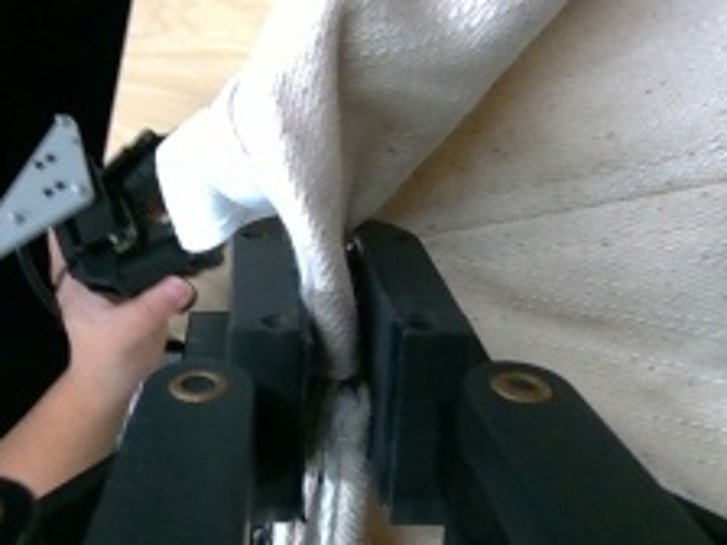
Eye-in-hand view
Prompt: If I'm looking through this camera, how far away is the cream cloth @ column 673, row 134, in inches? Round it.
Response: 6in

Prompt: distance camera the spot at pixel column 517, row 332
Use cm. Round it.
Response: 18cm

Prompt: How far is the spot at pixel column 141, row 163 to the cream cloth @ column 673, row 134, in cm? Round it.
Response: 32cm

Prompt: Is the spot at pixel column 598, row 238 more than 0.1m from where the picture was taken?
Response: yes

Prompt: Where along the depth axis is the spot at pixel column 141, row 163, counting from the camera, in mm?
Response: 406mm

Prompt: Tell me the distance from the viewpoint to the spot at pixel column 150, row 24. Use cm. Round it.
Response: 56cm

